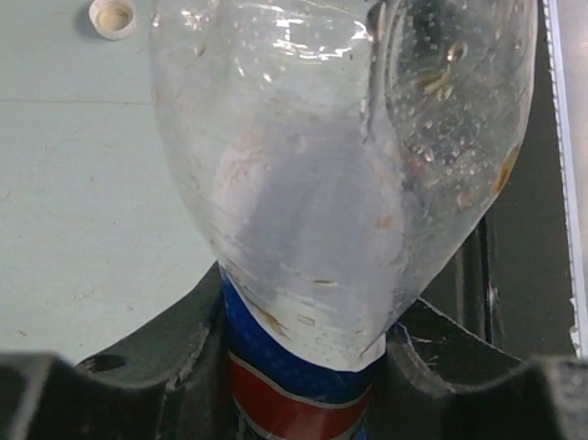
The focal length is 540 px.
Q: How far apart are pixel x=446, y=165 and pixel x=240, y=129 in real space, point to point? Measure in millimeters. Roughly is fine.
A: 26 mm
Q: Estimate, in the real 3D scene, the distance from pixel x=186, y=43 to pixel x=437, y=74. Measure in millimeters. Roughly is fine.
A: 32 mm
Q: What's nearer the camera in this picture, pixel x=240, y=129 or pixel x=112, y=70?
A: pixel x=240, y=129
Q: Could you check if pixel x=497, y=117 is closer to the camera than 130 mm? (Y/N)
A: Y
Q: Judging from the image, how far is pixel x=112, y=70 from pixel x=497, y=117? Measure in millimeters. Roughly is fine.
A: 344 mm
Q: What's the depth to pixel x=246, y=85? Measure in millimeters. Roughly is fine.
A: 63 mm
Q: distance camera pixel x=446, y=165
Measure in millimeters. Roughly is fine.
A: 67 mm
